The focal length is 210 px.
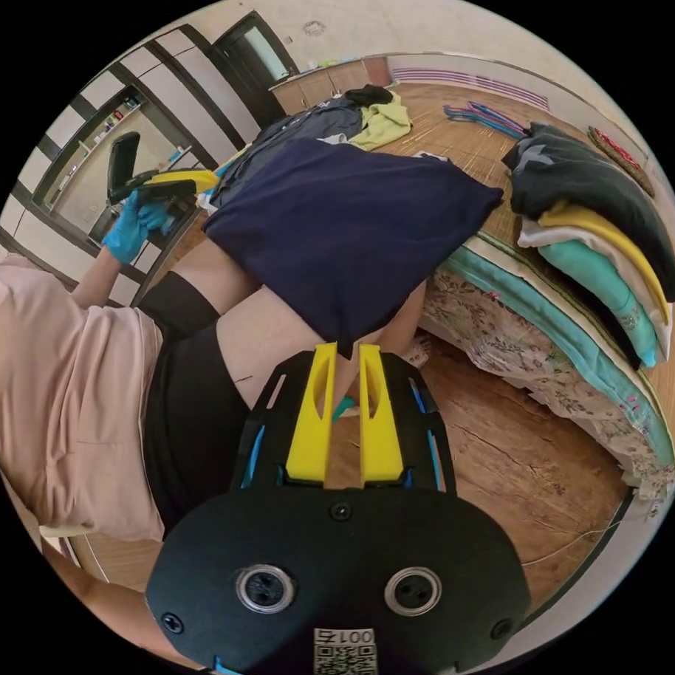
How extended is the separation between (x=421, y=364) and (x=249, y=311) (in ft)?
2.091

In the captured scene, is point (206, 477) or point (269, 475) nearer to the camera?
point (269, 475)

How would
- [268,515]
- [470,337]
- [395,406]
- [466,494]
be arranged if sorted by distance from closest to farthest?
1. [268,515]
2. [395,406]
3. [470,337]
4. [466,494]

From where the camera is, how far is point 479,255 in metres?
0.228

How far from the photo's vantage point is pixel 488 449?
1.778 ft

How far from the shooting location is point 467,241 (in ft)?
0.775

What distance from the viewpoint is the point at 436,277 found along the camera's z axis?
1.096 ft

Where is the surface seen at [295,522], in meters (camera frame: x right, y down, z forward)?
(-0.011, 0.046, 0.039)

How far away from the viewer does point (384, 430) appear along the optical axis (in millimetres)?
69

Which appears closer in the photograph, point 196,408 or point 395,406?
point 395,406

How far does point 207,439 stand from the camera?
16.1 centimetres

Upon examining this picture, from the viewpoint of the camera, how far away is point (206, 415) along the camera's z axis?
169mm

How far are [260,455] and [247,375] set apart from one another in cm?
13.4

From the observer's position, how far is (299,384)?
89mm

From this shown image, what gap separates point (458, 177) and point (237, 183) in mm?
627

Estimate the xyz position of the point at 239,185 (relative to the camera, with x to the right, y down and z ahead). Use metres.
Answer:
(-0.303, -0.476, 0.506)

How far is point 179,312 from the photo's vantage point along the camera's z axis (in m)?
0.283

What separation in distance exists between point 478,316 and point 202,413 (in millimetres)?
438

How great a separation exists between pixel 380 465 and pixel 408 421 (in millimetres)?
21

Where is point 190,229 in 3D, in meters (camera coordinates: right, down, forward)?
(-1.917, -1.434, 2.102)

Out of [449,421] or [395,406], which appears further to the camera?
[449,421]

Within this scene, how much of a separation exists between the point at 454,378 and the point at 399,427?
28.83 inches

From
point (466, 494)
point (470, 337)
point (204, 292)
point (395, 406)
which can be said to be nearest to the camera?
point (395, 406)
